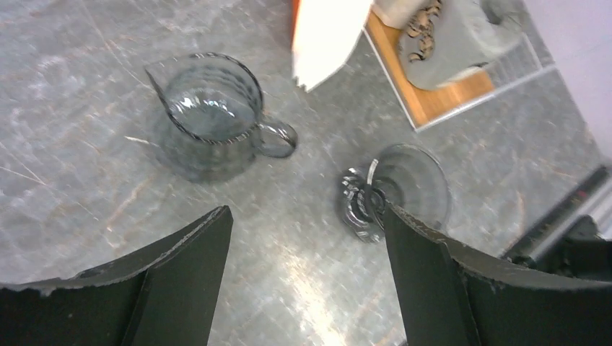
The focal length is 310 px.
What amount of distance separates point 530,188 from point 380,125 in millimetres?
296

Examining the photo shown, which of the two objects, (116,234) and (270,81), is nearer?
(116,234)

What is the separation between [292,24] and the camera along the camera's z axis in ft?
1.295

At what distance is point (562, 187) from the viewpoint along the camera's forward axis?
544mm

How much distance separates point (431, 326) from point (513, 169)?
1.663 feet

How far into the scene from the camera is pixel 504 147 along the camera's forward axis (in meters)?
0.506

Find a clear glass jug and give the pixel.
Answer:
(209,122)

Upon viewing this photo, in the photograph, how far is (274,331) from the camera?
312 mm

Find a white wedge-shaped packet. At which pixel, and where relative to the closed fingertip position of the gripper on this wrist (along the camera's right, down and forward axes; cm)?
(325, 36), offset (1.7, -17.0, 19.2)

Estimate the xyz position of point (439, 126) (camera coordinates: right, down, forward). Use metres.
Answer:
(0.190, -0.070, 0.460)

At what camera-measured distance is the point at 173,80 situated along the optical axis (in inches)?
9.95

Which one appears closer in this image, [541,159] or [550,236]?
[550,236]

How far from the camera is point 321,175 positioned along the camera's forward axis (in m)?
0.369

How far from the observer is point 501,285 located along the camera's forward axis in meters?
0.060

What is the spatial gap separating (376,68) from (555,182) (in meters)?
0.385

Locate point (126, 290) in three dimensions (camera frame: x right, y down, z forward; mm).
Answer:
(-39, 25, 65)

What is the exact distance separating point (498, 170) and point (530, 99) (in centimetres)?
18.5

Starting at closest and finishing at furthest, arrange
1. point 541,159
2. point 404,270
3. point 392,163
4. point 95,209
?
point 404,270 < point 95,209 < point 392,163 < point 541,159

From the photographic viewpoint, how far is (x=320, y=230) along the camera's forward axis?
0.354m
